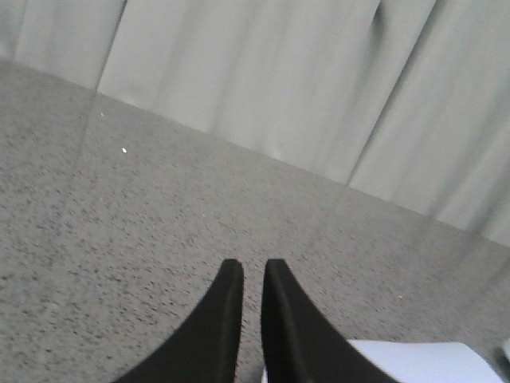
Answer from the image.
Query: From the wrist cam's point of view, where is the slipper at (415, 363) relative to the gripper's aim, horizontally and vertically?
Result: 9.0 cm to the right, 10.3 cm down
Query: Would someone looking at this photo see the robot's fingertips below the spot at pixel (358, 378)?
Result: no
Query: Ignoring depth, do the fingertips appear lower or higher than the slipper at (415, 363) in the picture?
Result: higher
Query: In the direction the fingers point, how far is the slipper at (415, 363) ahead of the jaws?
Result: 7.1 cm
